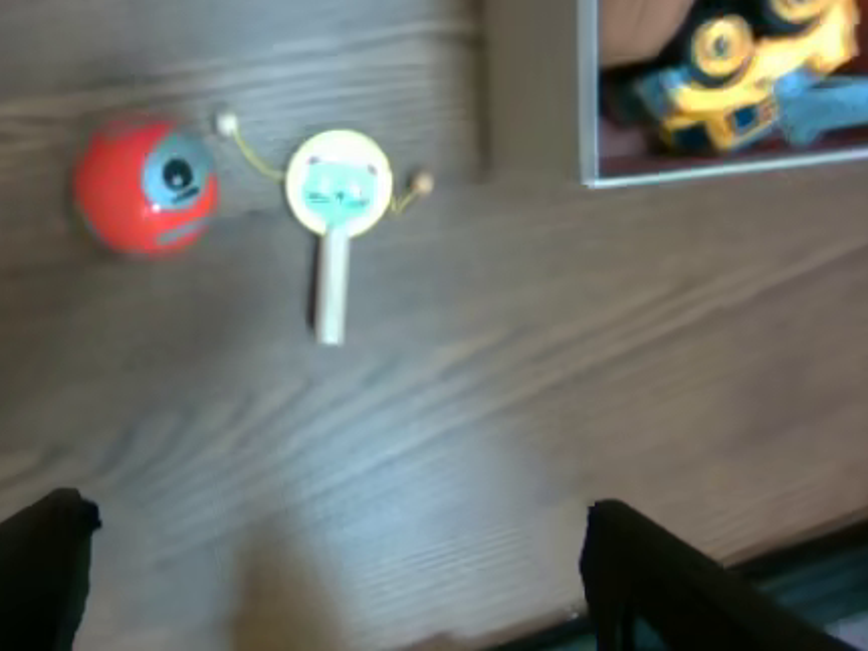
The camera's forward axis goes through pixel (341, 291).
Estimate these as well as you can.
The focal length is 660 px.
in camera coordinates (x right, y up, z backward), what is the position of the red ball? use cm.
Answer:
[-7.5, 4.3, -24.8]
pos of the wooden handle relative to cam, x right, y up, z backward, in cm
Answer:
[-0.3, 2.4, -31.7]
